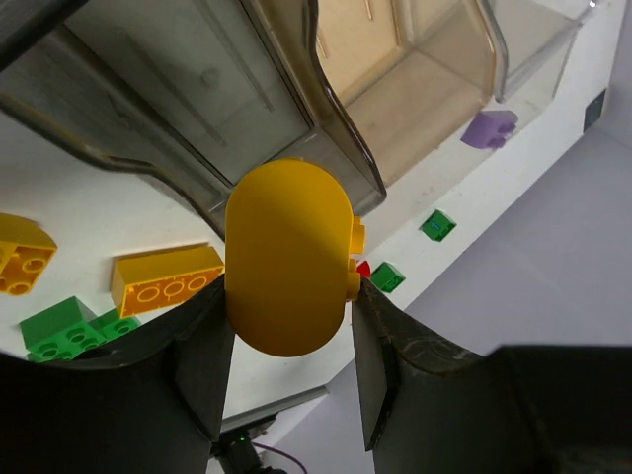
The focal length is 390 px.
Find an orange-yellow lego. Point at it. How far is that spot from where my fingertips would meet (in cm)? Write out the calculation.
Where the fingertips would meet: at (294, 284), depth ≈ 14.9 cm
Orange-yellow lego: at (27, 249), depth ≈ 17.0 cm
Forward = object depth - fingertip depth = 17.0 - 14.9 = 2.1 cm
Right of the fingertips ≈ -12.0 cm
Down from the fingertips ≈ -1.3 cm
Total distance = √(forward² + right² + down²) = √(2.1² + (-12.0)² + (-1.3)²) = 12.3 cm
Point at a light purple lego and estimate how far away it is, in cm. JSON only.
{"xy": [490, 128], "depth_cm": 36.0}
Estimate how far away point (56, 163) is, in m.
0.168
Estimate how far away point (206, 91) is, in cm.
18.3
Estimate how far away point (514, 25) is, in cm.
21.6
